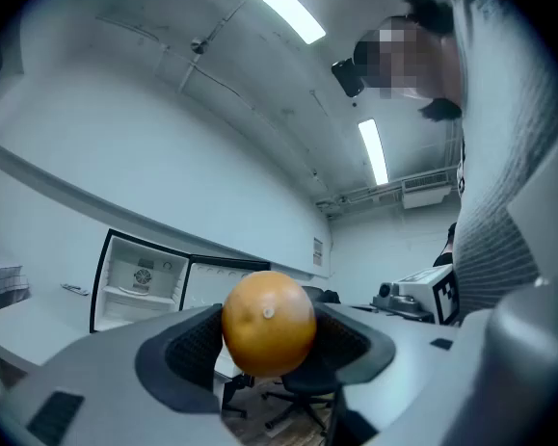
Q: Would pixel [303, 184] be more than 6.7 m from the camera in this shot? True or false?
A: False
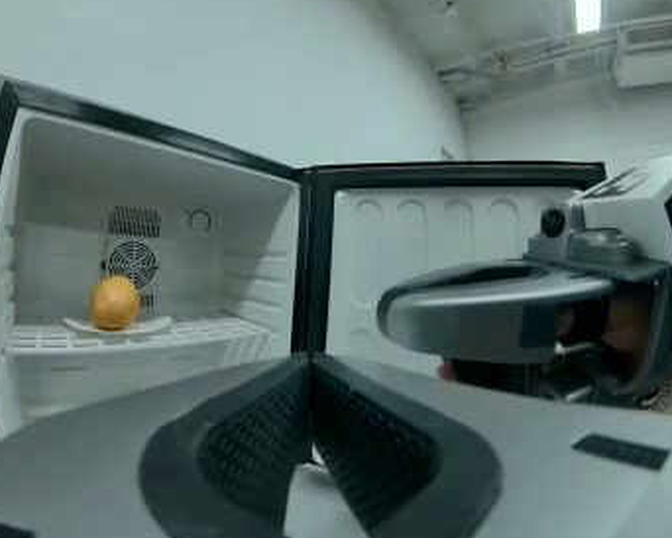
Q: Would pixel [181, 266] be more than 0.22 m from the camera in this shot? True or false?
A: True
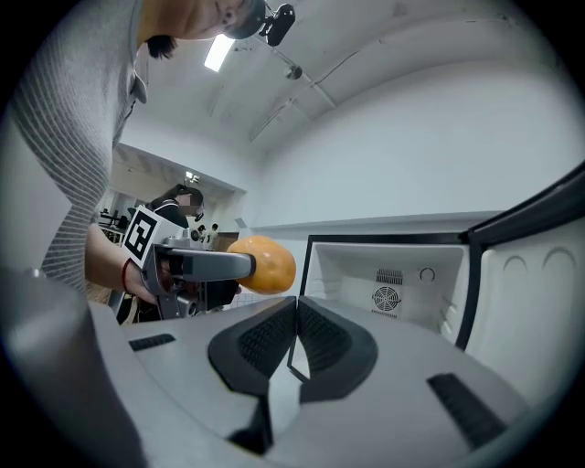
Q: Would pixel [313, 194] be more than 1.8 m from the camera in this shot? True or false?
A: False
